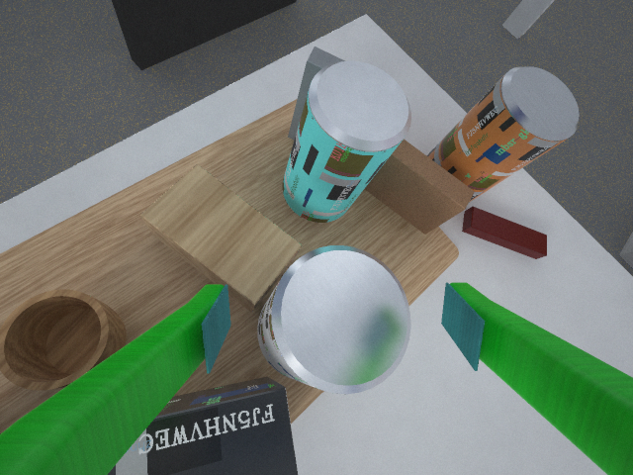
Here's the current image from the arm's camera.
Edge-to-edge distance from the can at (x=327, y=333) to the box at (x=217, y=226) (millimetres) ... 4 mm
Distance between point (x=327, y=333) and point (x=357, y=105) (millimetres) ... 130 mm
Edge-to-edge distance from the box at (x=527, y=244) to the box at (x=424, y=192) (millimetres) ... 33 mm
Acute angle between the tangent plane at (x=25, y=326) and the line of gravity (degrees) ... 1°
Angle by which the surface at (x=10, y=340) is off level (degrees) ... 89°
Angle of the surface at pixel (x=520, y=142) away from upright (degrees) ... 0°
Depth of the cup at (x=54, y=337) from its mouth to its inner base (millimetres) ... 40 mm
